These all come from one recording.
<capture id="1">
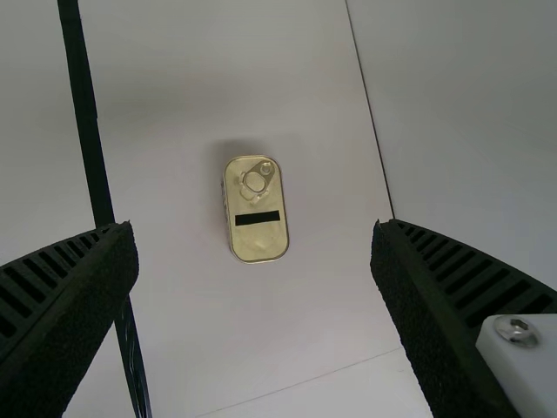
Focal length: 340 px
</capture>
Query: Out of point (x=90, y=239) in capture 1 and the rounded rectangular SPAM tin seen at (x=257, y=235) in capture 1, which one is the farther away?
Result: the rounded rectangular SPAM tin seen at (x=257, y=235) in capture 1
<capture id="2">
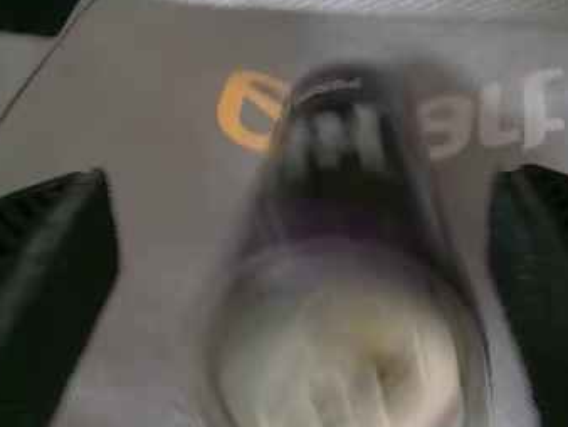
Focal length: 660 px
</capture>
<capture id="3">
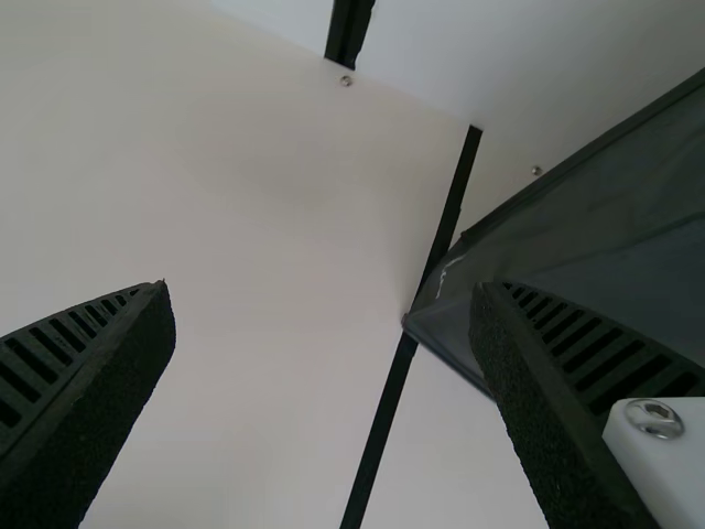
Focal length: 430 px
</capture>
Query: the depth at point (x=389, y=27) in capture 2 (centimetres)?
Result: roughly 28.8 cm
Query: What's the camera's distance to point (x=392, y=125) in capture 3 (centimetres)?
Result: roughly 50.7 cm
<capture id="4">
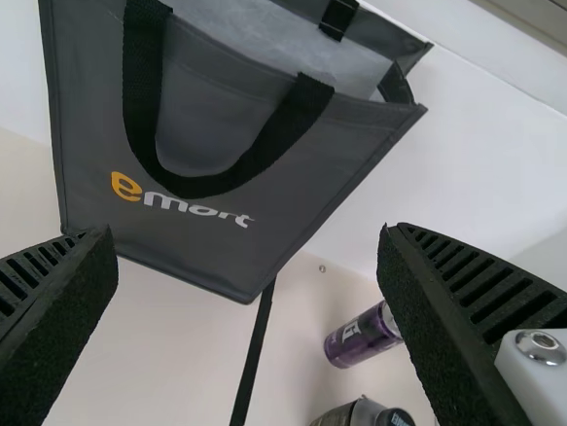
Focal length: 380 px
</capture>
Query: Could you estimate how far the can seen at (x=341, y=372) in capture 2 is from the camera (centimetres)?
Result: roughly 10.8 cm
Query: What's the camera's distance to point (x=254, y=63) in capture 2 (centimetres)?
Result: roughly 27.3 cm
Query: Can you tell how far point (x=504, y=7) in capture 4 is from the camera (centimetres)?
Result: roughly 49.1 cm
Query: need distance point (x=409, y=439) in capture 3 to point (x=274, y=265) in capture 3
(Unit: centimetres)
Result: roughly 21.3 cm
